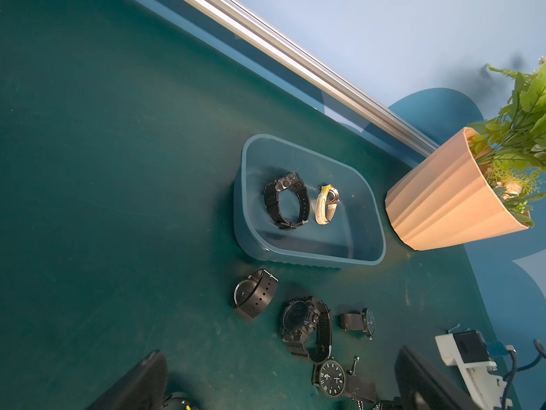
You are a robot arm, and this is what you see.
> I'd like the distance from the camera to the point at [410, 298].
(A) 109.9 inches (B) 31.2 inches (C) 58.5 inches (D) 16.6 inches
D
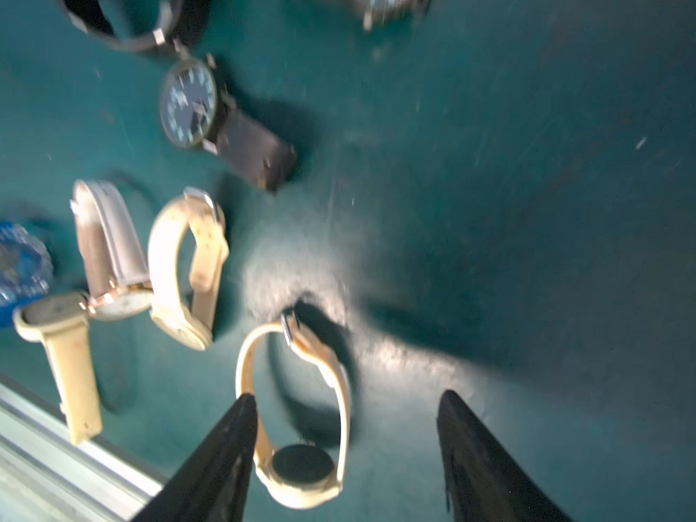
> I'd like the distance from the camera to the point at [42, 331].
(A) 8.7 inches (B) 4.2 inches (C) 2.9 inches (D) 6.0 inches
D
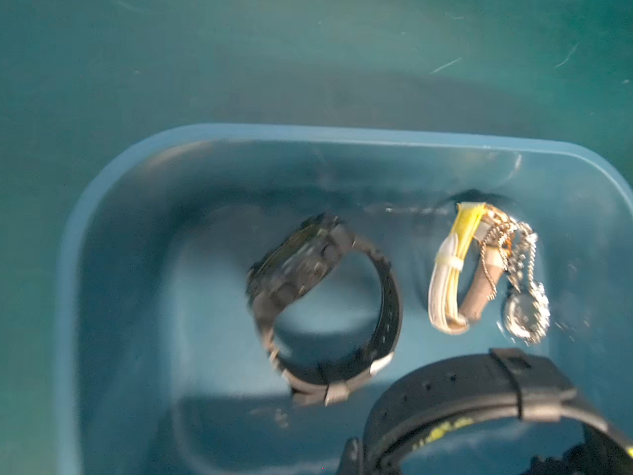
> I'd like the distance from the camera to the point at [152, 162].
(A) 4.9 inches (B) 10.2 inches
A
